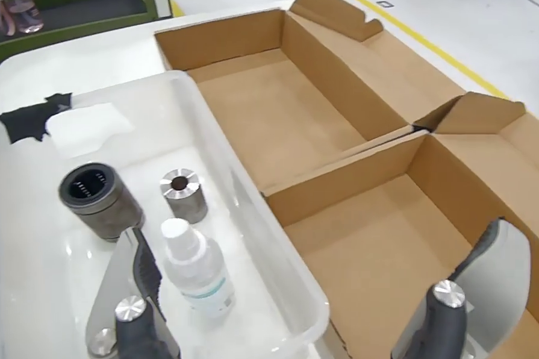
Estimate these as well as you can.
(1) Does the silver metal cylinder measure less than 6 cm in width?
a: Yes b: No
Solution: a
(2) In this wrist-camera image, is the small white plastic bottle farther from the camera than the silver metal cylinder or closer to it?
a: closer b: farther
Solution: a
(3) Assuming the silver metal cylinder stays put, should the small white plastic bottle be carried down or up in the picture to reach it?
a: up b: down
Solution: a
